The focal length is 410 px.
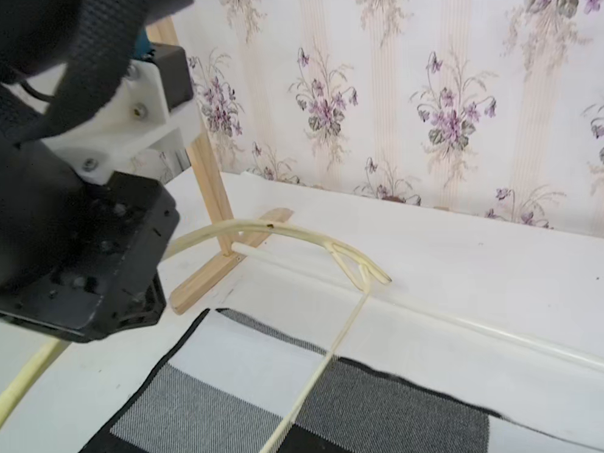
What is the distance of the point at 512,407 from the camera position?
0.340 metres

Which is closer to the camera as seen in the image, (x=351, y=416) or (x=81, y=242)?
(x=81, y=242)

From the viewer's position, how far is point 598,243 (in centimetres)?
48.6

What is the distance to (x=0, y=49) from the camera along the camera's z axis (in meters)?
0.118

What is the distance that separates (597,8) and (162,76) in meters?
0.475

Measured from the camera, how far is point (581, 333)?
0.385 m

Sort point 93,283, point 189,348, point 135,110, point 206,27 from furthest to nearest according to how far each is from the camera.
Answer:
point 206,27 → point 189,348 → point 135,110 → point 93,283

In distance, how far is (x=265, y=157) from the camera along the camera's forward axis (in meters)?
0.806

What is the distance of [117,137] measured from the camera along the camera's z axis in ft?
0.700

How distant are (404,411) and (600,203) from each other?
401 mm

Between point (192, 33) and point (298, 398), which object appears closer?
point (298, 398)

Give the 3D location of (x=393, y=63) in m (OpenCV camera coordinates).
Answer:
(0.134, -0.216, 0.593)

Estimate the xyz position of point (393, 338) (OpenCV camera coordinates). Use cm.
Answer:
(10.2, 11.6, 43.3)

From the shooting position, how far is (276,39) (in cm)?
68.0

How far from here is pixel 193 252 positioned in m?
0.640

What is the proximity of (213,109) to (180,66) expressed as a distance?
0.602 meters

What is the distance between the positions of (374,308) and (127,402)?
0.889ft

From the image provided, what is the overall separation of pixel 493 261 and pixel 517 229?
0.080 metres

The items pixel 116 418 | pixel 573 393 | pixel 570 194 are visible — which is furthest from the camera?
pixel 570 194

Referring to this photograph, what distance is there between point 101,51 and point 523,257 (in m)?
0.510

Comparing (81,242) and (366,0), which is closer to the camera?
(81,242)

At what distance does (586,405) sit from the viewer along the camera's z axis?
324 millimetres

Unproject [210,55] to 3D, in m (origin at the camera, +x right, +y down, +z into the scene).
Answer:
(-0.146, -0.268, 0.766)
